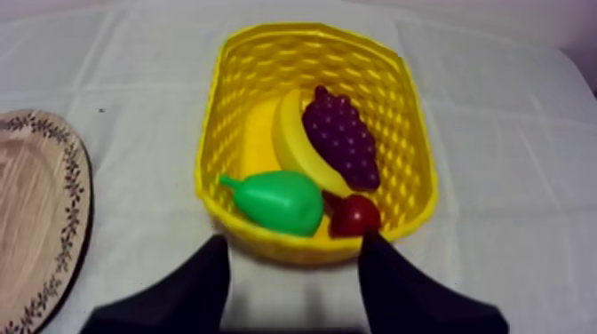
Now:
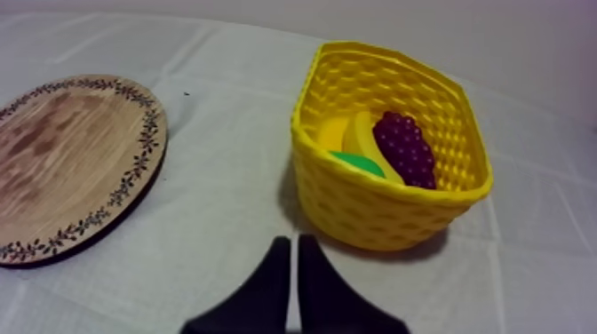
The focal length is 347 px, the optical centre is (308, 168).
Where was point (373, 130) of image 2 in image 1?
[303, 118]
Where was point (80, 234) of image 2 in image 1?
[43, 309]
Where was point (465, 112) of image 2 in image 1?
[407, 88]
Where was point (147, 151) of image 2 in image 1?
[76, 200]
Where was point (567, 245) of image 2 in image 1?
[531, 205]
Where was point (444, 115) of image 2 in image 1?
[384, 86]
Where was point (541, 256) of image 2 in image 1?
[502, 225]
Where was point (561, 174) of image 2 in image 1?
[525, 115]
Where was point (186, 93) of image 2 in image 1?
[101, 110]
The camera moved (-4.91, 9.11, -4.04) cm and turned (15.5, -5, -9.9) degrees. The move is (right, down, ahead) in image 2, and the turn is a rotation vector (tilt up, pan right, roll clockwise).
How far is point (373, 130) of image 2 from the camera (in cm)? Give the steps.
In image 1: (303, 118)
Lens distortion: small
With the camera's turn undone = (303, 118) rotated by (-15.5, 5, 9.9) degrees = (334, 215)
Parallax in y = 215 − 130 = 85 px
Pixels from centre = 215 − 168 = 47 px
Depth = (focal length × move down − pixels from centre × move ahead) ÷ parallax = (347 × 9.11 − 47 × (-4.04)) ÷ 85 = (3161.17 − (-189.88)) ÷ 85 = 3351.05 ÷ 85 = 39.4 cm
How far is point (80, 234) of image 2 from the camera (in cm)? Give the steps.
In image 1: (43, 309)
Lens distortion: too large to triangulate
Depth ≈ 25.7 cm
